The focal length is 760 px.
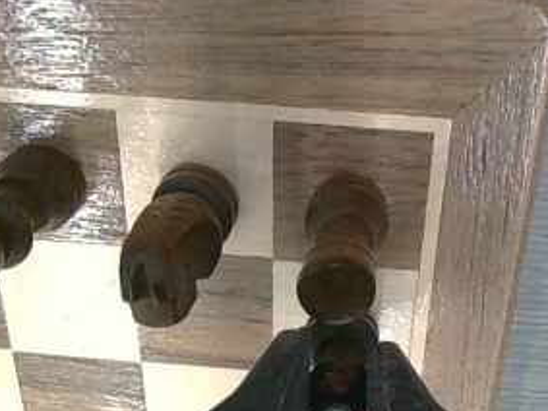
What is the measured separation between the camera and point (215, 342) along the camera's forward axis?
6.73 inches

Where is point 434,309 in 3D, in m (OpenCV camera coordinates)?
(0.034, 0.022, 0.159)

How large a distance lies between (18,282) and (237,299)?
0.05m

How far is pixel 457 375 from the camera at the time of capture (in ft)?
0.54

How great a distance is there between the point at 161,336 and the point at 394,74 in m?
0.08

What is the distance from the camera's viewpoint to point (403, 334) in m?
0.16

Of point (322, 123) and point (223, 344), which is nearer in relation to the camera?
point (322, 123)

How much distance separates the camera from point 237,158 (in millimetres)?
151

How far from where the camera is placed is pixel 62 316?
174 mm

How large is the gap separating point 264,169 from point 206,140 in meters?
0.01

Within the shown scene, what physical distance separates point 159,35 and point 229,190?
0.03 meters

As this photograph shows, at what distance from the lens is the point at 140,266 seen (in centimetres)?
12.2

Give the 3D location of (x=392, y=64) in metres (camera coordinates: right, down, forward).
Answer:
(0.022, -0.025, 0.139)

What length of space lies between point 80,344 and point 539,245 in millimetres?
110

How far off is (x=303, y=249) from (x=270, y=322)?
20 mm

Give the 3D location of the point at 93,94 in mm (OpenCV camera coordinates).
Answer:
(-34, -21, 151)

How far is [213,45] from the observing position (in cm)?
14.3

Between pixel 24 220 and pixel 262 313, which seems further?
pixel 262 313

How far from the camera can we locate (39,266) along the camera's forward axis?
169mm

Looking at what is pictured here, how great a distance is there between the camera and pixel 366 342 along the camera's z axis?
146mm
